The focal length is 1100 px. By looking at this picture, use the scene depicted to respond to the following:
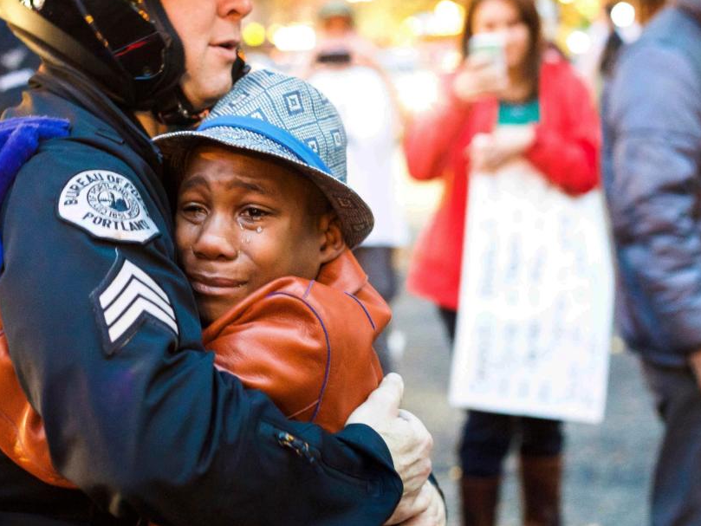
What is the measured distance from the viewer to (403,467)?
6.12 ft

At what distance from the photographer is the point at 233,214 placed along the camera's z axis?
198 cm

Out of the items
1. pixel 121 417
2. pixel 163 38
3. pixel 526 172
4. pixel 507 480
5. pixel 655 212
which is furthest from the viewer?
pixel 507 480

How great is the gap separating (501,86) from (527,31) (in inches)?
16.0

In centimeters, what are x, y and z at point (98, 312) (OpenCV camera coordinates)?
(-34, 7, 148)

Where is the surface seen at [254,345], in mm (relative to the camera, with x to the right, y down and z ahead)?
(-153, 131, 1742)

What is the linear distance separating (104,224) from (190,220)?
46cm

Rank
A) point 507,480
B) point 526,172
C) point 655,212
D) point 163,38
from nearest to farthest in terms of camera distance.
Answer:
point 163,38 < point 655,212 < point 526,172 < point 507,480

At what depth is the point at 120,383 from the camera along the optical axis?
1464 mm

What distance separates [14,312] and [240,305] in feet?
1.37

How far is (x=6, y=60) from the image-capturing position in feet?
12.6

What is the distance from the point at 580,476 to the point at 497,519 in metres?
0.72

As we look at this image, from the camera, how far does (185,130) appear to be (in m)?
2.03

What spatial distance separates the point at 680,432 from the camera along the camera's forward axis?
12.7ft

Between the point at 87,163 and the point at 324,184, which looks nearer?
the point at 87,163

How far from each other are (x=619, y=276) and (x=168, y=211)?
8.16 feet

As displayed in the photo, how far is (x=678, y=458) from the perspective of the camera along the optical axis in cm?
387

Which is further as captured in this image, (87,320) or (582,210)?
(582,210)

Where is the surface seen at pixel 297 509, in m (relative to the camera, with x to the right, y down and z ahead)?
(-0.08, 0.36, 1.61)

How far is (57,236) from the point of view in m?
1.52

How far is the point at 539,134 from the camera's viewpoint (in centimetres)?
442

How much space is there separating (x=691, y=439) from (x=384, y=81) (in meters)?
3.47

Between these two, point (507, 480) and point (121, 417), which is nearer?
point (121, 417)
